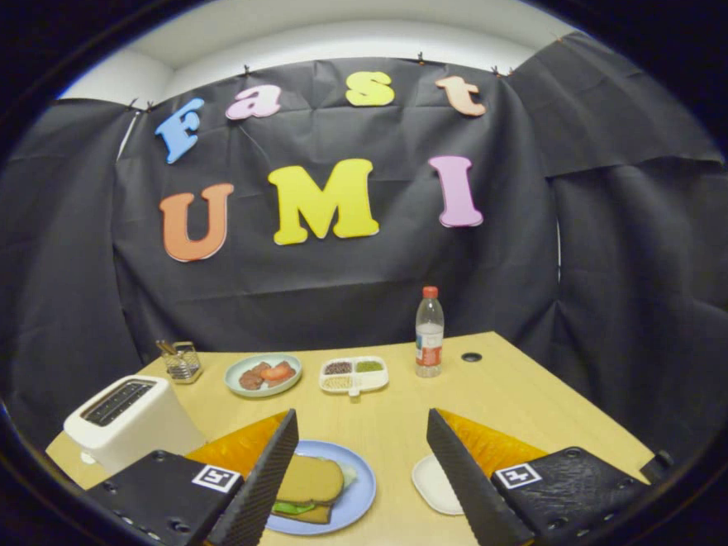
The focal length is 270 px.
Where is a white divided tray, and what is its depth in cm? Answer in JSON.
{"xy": [353, 383], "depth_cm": 55.6}
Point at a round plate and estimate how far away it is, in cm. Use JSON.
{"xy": [273, 358], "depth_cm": 69.3}
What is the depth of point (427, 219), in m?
0.870
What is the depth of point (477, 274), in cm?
93.1
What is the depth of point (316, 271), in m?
0.870
